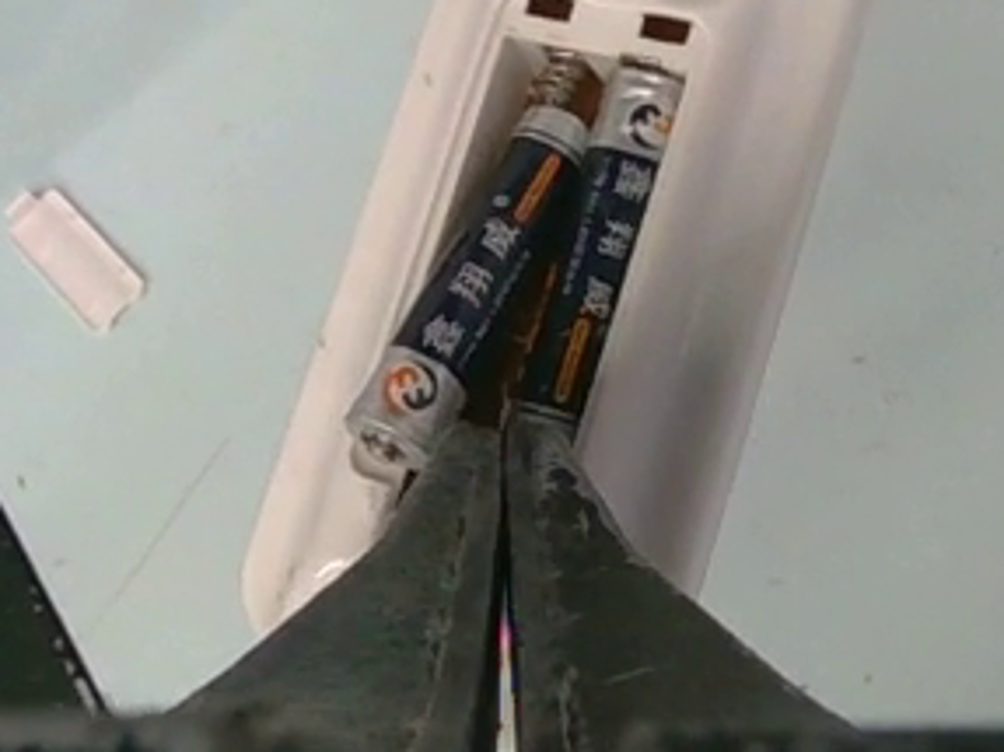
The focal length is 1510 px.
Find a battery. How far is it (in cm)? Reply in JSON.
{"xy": [407, 407], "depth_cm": 14.6}
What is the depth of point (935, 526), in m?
0.40
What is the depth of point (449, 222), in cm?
16.1
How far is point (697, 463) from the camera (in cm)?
15.3
